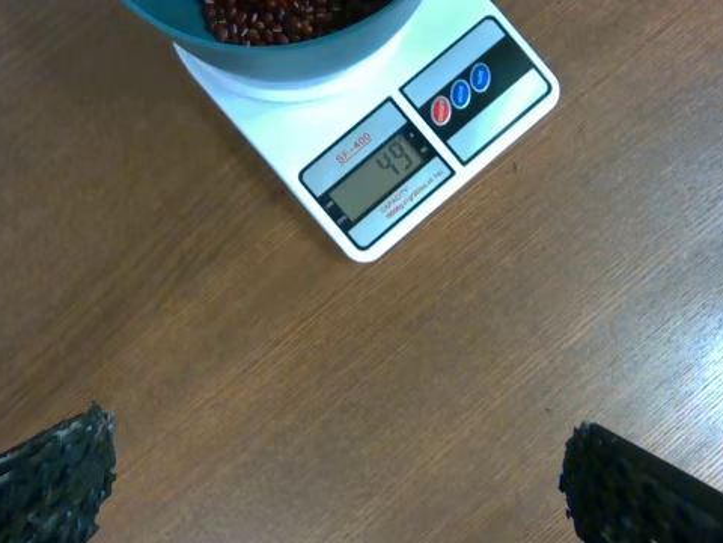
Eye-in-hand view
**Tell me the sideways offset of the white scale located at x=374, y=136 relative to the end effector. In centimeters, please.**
Right 1.5 centimeters.

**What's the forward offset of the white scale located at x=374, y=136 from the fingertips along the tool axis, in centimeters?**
20.2 centimeters.

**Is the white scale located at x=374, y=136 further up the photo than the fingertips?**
Yes.

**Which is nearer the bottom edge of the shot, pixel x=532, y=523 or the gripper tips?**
Pixel x=532, y=523.

